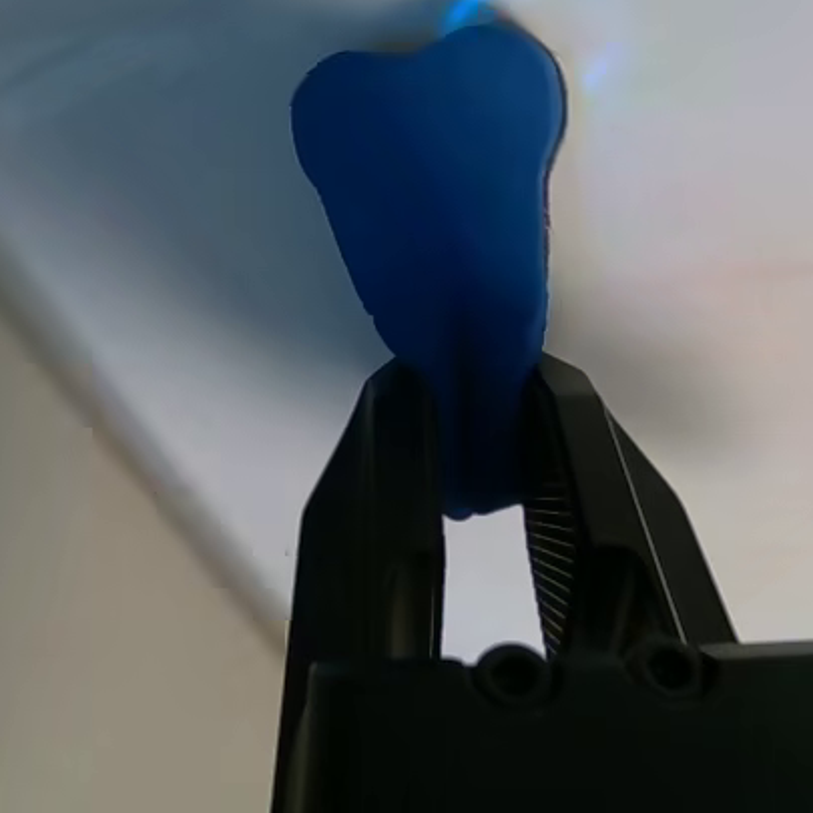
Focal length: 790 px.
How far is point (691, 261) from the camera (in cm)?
14.0
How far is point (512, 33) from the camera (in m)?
0.115
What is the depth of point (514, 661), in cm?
6.8
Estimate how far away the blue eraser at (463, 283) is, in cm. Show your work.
Actual size ≈ 7.0 cm
Edge pixels: (415, 50), (509, 504)
Apparent size = sqrt((509 - 415)^2 + (504 - 50)^2) = 464 px
Distance = focal length * actual size / apparent size = 790 * 7.0 / 464 = 11.9 cm
